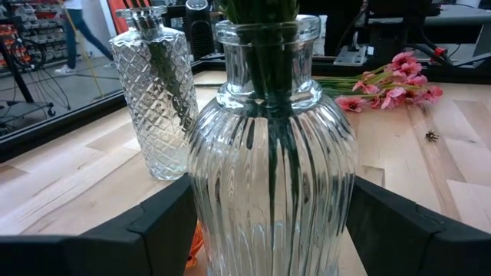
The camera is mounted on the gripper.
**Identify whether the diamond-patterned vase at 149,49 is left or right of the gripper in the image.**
left

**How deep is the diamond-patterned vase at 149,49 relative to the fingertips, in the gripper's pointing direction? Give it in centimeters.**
8.0 cm

